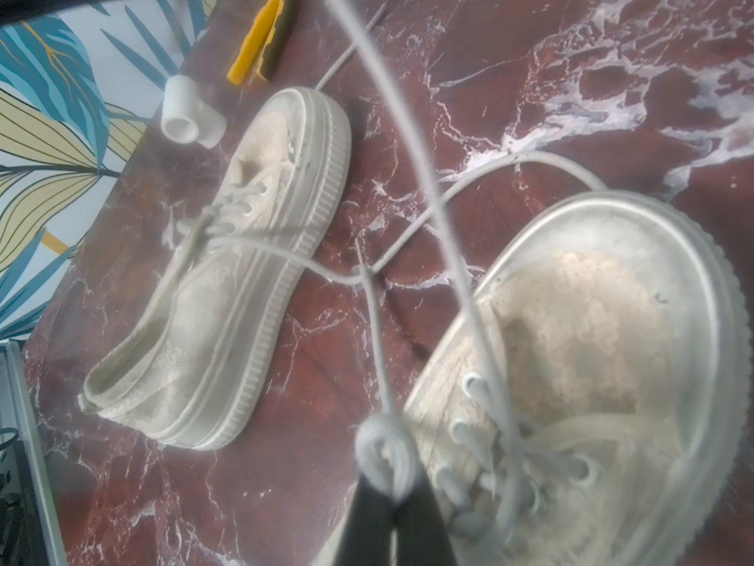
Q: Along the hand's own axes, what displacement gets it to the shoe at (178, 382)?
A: Left by 0.125 m / down by 0.078 m / forward by 0.112 m.
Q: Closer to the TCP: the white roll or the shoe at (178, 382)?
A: The shoe.
